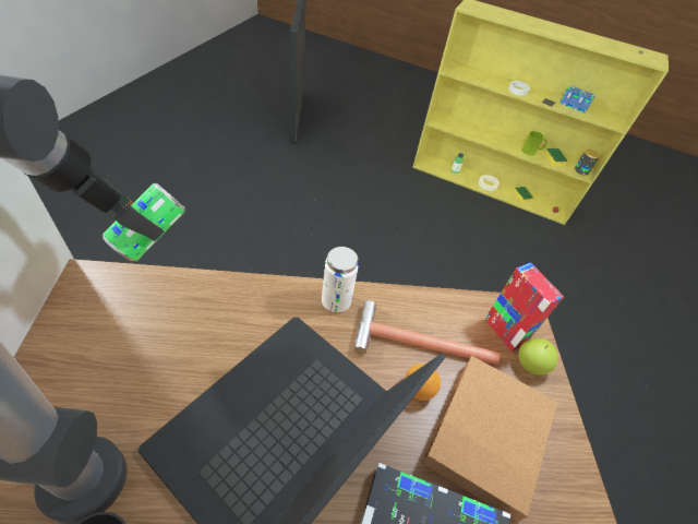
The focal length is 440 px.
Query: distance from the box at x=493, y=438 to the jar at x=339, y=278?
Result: Roughly 375 mm.
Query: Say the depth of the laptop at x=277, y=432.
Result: About 721 mm from the camera.
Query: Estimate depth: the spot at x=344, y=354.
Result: Depth: 843 mm.
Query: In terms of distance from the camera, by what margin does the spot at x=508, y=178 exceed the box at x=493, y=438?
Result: The spot at x=508, y=178 is farther by 1823 mm.
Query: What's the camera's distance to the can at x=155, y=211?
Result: The camera is 705 mm from the can at x=155, y=211.
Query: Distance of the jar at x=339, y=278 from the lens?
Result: Depth: 812 mm.
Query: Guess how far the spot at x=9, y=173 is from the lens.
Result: Roughly 721 mm.
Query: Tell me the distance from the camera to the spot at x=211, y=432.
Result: 710 mm or so.
